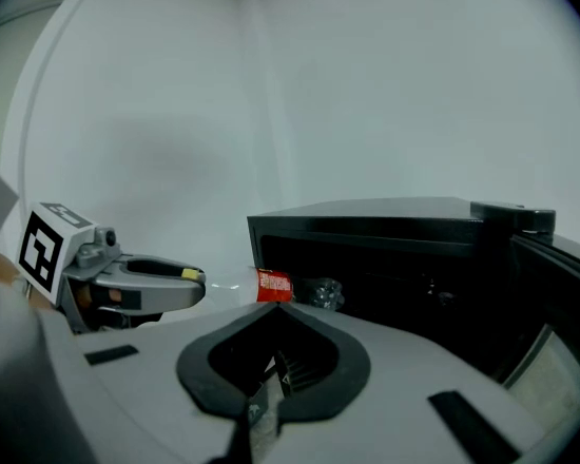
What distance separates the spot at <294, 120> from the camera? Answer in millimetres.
I'd estimate 558 mm.

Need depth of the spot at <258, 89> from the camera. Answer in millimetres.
568 mm or so.

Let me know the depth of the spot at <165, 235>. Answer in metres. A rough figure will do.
Approximately 0.46 m.

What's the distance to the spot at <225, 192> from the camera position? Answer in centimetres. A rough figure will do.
It's 61 cm away.

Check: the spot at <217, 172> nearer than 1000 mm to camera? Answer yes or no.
yes

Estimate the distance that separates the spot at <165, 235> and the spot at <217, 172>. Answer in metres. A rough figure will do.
Straight line: 0.31 m.

